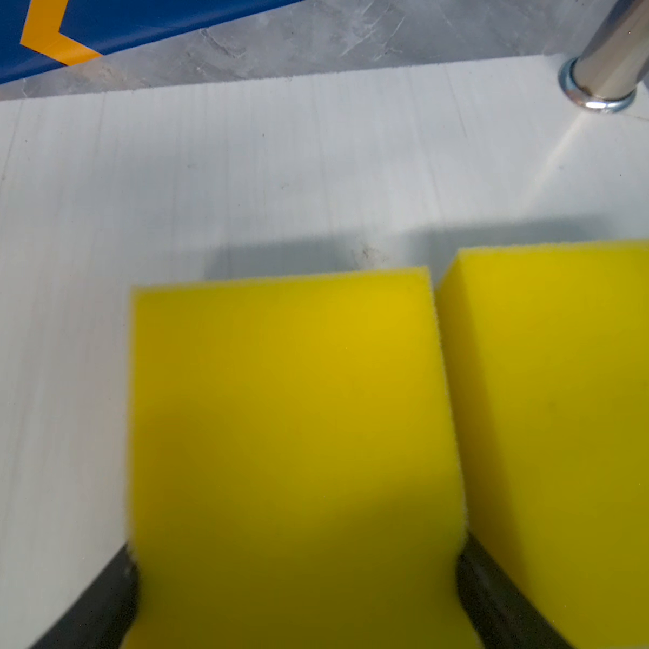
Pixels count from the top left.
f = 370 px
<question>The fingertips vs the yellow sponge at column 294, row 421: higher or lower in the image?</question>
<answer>Lower.</answer>
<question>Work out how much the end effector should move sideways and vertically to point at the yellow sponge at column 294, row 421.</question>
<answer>0.2 centimetres left, then 3.4 centimetres up.</answer>
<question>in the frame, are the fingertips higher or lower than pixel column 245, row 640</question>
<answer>Higher.</answer>
